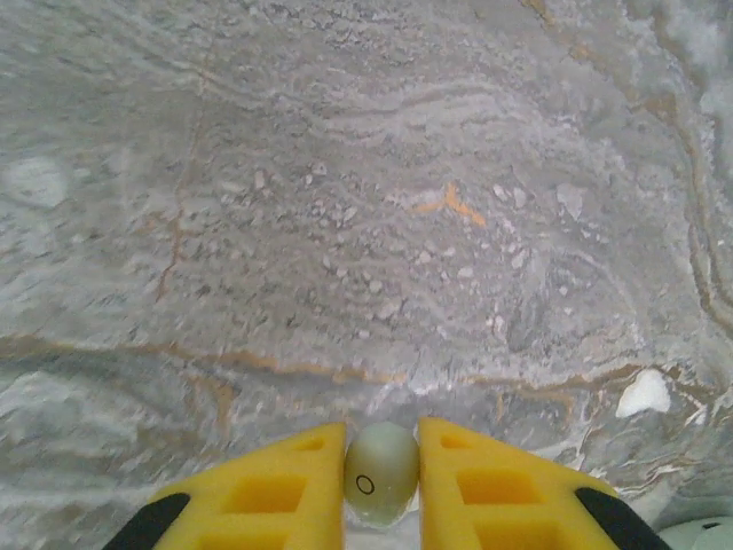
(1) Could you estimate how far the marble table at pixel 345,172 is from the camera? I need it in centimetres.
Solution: 10.5 cm
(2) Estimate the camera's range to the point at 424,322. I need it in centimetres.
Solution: 12.2 cm
